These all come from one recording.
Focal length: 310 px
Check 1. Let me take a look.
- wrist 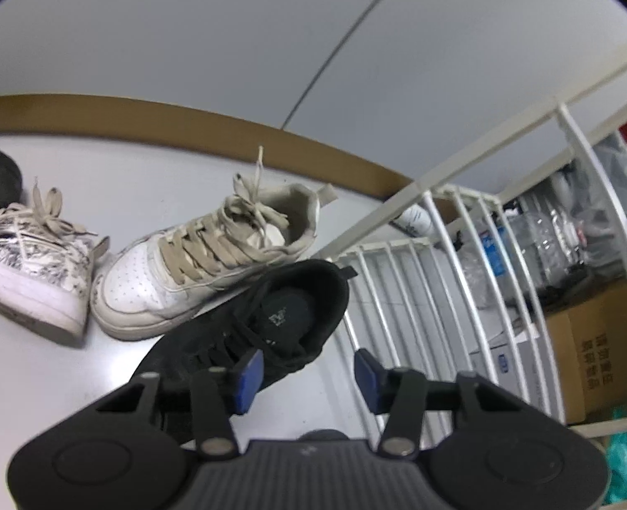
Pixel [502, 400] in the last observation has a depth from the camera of 2.7 inches.
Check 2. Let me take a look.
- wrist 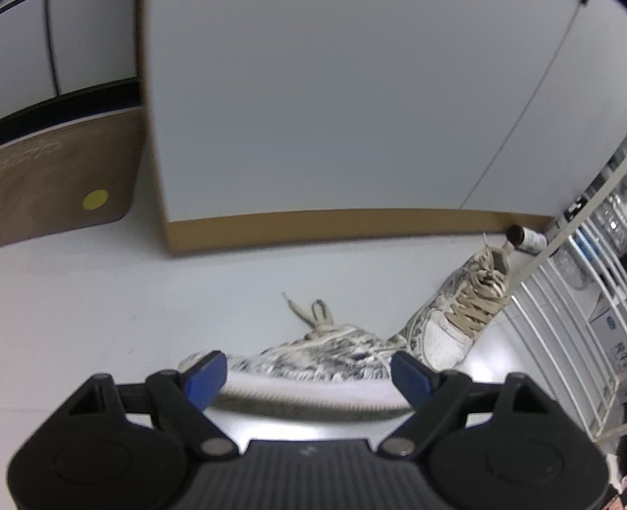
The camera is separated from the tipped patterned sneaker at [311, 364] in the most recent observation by 11.5 inches.
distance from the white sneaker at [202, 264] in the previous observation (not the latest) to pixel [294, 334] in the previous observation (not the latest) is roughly 4.3 inches
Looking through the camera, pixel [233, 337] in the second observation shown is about 15.1 inches away.
